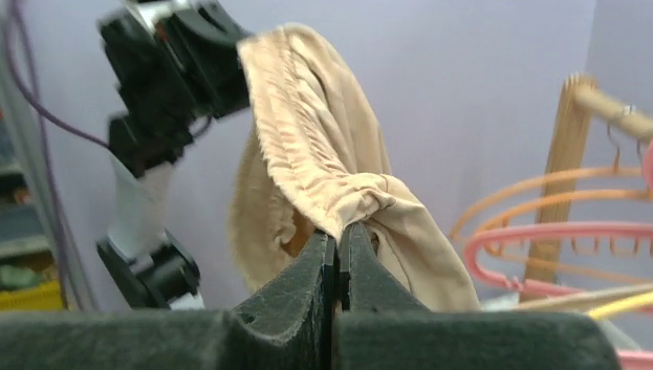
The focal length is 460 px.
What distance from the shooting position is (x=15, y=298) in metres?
2.157

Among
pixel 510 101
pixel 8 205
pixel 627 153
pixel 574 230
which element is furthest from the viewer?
pixel 8 205

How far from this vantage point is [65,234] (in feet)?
2.559

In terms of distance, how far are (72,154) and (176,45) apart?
17.81 inches

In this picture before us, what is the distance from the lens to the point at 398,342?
0.105ft

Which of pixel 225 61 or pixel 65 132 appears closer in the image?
pixel 225 61

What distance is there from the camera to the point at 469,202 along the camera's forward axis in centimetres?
98.4

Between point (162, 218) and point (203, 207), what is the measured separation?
0.693 feet

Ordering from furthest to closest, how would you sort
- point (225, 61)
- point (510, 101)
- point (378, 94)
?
point (510, 101) → point (378, 94) → point (225, 61)

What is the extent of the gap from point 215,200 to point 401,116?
38.1 centimetres

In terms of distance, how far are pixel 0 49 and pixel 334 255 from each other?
2.408ft

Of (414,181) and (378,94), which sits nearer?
(378,94)

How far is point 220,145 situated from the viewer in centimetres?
80.1

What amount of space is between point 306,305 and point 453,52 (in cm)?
84.1

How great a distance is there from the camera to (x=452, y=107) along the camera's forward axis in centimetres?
88.3

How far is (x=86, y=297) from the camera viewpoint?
83.5 cm

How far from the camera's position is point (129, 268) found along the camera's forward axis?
648mm

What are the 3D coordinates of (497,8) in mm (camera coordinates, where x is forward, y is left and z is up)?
(825, -323, 333)

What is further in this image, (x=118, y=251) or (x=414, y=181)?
(x=414, y=181)

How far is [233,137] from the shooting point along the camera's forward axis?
80.0cm

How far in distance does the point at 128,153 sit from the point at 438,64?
1.888ft

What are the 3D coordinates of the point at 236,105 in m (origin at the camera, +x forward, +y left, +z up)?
(0.401, 0.078, 0.069)

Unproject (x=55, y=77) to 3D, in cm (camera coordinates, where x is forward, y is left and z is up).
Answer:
(70.2, 40.4, 16.2)
